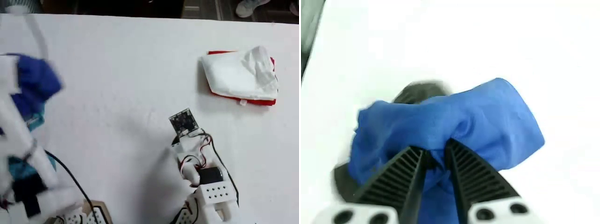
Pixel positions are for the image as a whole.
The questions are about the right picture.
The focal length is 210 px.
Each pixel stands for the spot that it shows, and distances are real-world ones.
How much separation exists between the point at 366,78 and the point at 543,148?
1.137 feet

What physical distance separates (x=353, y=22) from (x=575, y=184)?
520 millimetres

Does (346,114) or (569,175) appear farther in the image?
(346,114)

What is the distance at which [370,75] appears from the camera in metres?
0.422

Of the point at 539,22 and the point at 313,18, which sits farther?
the point at 313,18

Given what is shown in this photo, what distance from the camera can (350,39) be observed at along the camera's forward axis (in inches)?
18.02

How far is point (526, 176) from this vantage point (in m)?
0.313

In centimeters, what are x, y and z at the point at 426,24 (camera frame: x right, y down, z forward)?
(-4.7, -17.4, 41.9)

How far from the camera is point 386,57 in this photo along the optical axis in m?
0.423

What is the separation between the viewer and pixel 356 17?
0.469m

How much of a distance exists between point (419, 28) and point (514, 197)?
0.403 m

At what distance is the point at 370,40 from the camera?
0.444m

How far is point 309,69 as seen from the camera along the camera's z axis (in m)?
0.463

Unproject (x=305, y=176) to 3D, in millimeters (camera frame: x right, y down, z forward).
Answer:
(-276, 125, 402)

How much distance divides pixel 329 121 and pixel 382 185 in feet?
1.284

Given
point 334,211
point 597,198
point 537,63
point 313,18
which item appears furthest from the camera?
point 313,18

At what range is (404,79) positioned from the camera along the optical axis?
0.401 meters
